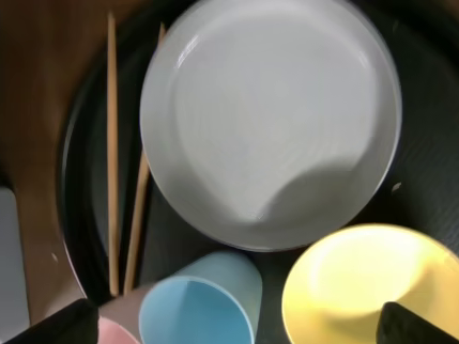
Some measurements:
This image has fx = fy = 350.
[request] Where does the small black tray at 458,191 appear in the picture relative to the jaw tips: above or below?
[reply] In the picture, the small black tray at 458,191 is above the jaw tips.
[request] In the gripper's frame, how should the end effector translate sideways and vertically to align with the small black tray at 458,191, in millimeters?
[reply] It's 153 mm to the right and 28 mm down in the gripper's frame.
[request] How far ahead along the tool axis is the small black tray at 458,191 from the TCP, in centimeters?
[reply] The small black tray at 458,191: 14.6 cm.
